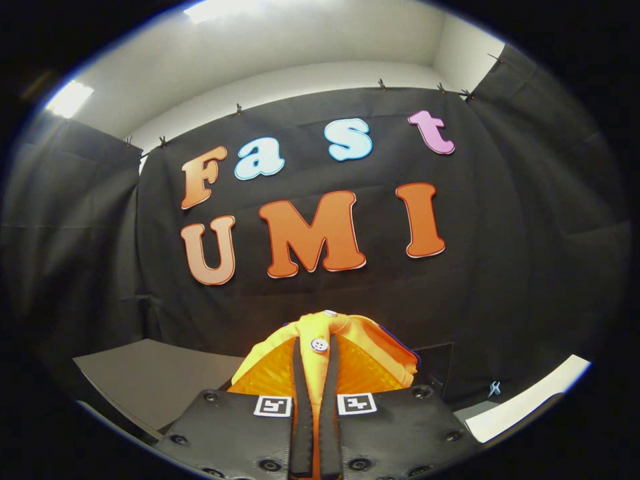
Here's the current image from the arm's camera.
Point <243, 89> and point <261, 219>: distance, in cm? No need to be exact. approx. 105 centimetres
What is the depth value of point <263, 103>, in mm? approx. 917 millimetres
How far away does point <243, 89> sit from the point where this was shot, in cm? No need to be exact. approx. 96 centimetres
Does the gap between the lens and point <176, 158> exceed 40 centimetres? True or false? true
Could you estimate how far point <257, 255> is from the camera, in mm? approx. 812 millimetres
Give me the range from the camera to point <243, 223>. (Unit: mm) approx. 829 millimetres
